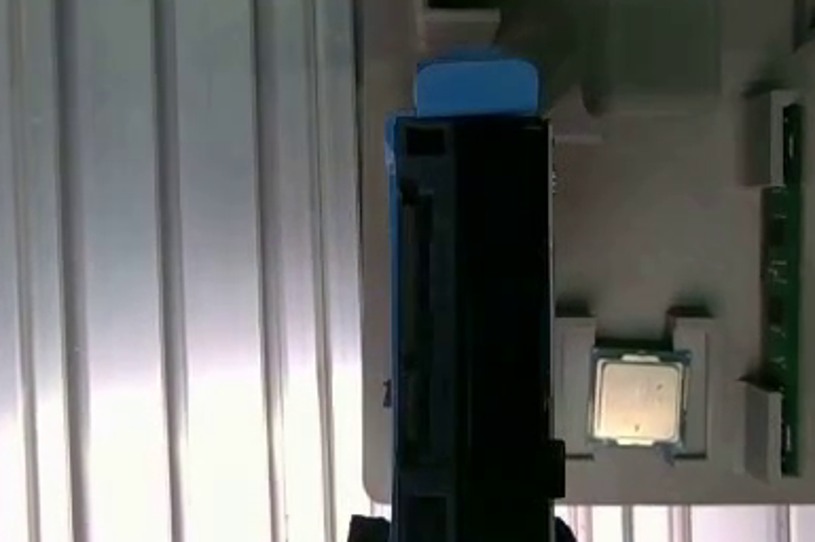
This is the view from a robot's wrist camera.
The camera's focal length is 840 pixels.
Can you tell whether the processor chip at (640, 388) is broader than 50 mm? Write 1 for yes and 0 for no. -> 0
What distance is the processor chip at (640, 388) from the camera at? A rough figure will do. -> 31 cm
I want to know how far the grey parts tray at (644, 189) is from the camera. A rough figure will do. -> 33 cm
